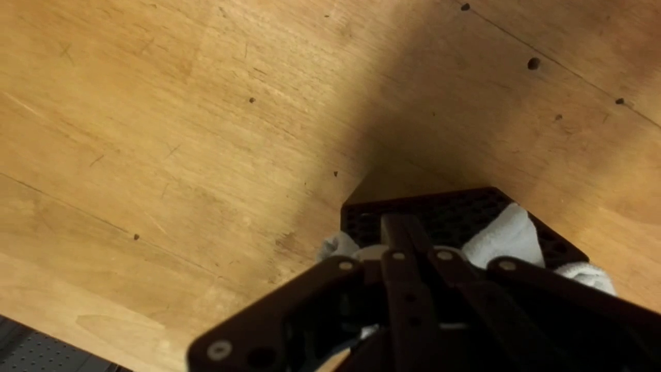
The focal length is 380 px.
Let me know the depth of the spot at pixel (331, 120). No need to be exact. Tell me briefly. Looks like 31 cm.
distance camera the point at (444, 219)
No need to be exact. Tell me briefly. Somewhere near 27 cm.
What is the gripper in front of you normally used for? Grasping and holding objects
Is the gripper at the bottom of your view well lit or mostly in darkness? Mostly in darkness
Distance of the spot at pixel (598, 185) from the lens? No need to be exact. Tell me briefly. Roughly 32 cm.
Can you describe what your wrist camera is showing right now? I'm looking down at a light brown wooden surface with a few dark holes and marks in it. My dark gripper reaches in from the bottom, in front of a dark container with a pattern of holes and some crumpled white material. A shadow falls across the wood beyond the container.
